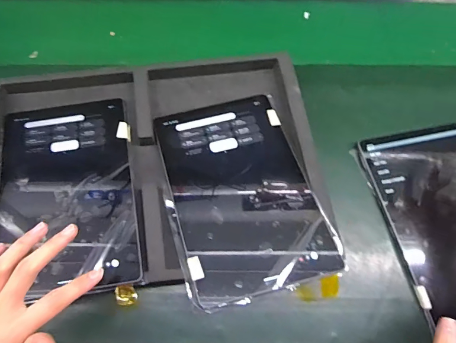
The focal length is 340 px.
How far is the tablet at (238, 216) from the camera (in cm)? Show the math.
Edges: (218, 104), (271, 292)
True size ~ 24.2 cm
Apparent size = sqrt((271 - 218)**2 + (292 - 104)**2) = 195 px
Depth = focal length * true size / apparent size = 340 * 24.2 / 195 = 42.2 cm
